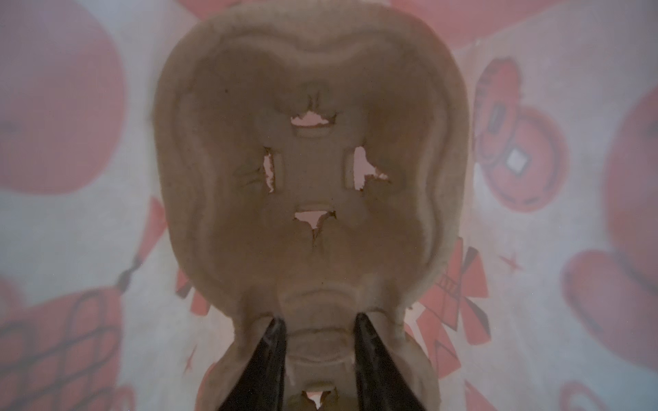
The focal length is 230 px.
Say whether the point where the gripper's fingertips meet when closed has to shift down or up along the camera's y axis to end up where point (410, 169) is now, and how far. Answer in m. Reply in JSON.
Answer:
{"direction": "up", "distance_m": 0.059}

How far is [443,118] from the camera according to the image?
0.076 m

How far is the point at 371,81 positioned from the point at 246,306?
0.097 metres

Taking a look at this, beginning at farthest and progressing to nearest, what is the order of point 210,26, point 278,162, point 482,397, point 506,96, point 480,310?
point 482,397 → point 480,310 → point 506,96 → point 278,162 → point 210,26

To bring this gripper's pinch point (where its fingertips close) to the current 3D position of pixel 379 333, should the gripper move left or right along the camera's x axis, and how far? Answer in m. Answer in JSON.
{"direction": "right", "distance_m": 0.024}

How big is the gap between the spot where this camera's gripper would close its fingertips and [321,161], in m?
0.072

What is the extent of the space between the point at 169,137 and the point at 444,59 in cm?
9.0

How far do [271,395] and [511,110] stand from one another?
0.194 metres

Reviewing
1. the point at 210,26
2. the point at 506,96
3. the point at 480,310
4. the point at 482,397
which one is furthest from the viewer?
the point at 482,397

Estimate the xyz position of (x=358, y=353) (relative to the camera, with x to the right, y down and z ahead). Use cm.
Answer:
(1.3, 5.1, 8.0)

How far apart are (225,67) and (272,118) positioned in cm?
3.3

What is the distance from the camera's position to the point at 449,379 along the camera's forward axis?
213 millimetres

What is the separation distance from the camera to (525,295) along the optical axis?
0.189m

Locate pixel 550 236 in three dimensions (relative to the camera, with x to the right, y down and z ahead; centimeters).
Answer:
(17.5, 2.9, 17.4)

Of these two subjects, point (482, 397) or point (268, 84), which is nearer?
point (268, 84)

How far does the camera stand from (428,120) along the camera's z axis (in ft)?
0.258

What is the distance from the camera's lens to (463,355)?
206mm

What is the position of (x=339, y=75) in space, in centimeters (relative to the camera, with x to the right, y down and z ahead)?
(0.7, -4.1, 8.5)

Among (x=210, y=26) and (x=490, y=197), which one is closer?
(x=210, y=26)

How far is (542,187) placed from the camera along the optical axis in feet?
0.539

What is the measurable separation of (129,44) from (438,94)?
0.569 feet

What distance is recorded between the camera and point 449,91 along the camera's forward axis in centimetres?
7.3

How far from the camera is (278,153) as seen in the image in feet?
0.384

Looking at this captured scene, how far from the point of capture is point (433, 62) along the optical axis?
0.072m

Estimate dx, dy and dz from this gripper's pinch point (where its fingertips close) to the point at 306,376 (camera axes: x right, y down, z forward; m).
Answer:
(-0.004, 0.021, 0.002)

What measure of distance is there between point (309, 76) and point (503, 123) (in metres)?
0.143

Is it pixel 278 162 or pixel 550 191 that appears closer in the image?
pixel 278 162
